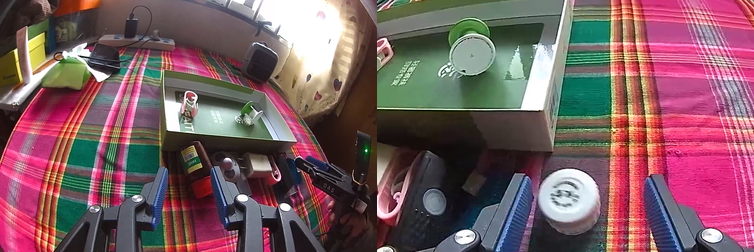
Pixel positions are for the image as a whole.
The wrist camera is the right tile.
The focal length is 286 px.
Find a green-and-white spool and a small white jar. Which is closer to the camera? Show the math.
Green-and-white spool: pixel (471, 49), depth ≈ 18.8 cm
Small white jar: pixel (569, 201), depth ≈ 11.9 cm
Comparison: 11.9 < 18.8
Closer to the camera: small white jar
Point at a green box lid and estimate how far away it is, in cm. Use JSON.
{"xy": [513, 123], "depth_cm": 13.8}
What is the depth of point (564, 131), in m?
0.168
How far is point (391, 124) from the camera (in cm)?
14.7
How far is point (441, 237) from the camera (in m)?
0.114
